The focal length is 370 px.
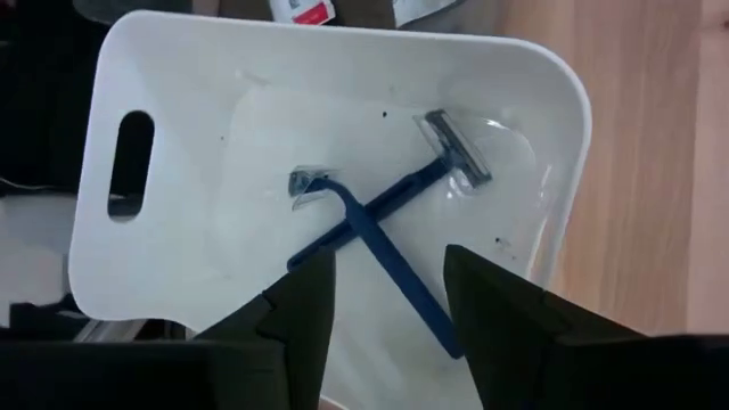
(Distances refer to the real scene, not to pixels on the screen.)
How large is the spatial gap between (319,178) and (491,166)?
94mm

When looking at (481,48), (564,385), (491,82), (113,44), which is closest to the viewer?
(564,385)

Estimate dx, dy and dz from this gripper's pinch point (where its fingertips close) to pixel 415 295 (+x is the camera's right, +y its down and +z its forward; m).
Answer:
(0.015, 0.027, 0.079)

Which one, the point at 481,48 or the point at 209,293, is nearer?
the point at 481,48

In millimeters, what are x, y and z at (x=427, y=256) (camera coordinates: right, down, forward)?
(33, 26, 190)

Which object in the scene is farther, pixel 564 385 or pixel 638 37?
pixel 638 37

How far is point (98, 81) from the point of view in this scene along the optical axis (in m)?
0.163

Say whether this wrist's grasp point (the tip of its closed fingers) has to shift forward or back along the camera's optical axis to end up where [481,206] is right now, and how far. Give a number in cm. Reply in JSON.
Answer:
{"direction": "forward", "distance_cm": 7.0}

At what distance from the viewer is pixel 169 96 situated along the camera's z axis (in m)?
0.186

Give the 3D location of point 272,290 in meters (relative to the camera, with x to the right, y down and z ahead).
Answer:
(-0.019, 0.017, 0.075)

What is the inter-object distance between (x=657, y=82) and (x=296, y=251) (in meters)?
0.193

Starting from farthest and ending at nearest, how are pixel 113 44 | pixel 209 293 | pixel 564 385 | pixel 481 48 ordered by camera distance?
pixel 209 293 → pixel 113 44 → pixel 481 48 → pixel 564 385

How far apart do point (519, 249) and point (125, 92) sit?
0.200m

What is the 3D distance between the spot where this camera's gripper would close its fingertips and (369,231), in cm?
8.7

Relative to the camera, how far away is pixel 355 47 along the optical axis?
0.127 meters

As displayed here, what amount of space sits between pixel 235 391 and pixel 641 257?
173 millimetres

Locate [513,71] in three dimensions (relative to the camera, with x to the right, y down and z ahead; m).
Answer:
(0.046, -0.042, 0.114)

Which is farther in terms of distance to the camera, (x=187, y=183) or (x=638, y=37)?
(x=187, y=183)

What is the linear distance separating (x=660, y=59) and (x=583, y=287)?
100 mm

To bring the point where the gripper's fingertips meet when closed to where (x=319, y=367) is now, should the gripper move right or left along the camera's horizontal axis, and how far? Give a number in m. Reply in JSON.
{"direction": "left", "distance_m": 0.021}

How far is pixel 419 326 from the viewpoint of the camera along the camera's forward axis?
192mm

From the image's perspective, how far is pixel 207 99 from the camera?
0.208 meters

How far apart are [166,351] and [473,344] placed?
71 millimetres

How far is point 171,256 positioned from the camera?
203 millimetres

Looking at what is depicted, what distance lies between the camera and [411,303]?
18.9 centimetres

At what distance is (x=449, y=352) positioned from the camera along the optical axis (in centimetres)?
18.0

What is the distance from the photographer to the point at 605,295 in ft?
0.522
